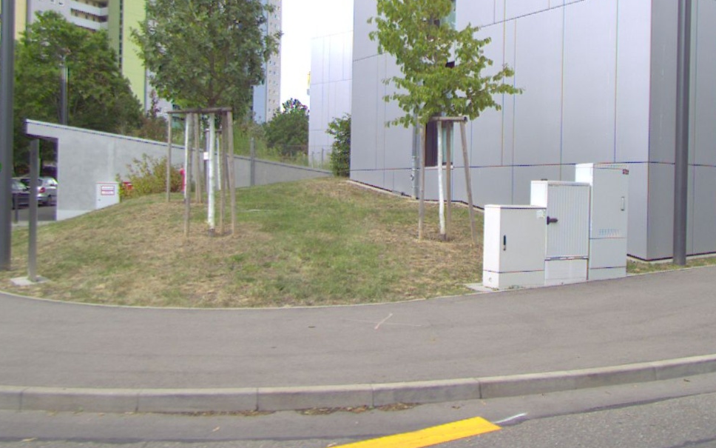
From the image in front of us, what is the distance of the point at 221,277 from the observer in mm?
8935

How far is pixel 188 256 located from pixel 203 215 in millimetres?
1808

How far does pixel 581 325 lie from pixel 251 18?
23.4 ft

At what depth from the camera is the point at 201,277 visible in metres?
8.94

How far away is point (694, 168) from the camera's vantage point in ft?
40.7

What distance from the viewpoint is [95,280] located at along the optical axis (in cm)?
901

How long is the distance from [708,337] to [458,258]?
4356 mm

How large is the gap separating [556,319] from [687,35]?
7399mm

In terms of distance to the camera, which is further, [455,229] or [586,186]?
[455,229]

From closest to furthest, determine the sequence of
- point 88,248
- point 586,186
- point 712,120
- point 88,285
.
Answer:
point 88,285 < point 586,186 < point 88,248 < point 712,120

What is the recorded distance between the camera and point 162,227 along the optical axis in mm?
12086

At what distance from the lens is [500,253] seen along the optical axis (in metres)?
9.35

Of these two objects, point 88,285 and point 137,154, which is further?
point 137,154

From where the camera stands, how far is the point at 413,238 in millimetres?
11220

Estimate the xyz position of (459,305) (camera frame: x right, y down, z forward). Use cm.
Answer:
(109, 83, 781)

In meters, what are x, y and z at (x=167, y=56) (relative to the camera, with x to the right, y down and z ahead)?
(-2.84, -2.40, 10.89)

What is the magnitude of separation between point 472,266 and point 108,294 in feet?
16.0

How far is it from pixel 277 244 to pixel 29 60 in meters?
46.9

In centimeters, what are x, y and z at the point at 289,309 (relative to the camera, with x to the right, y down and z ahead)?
(-69, 83, 743)

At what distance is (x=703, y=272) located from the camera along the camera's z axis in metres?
9.88

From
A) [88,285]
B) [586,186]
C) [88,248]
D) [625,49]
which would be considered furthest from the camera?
[625,49]

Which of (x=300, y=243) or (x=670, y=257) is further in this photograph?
(x=670, y=257)

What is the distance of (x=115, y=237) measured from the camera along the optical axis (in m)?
11.8
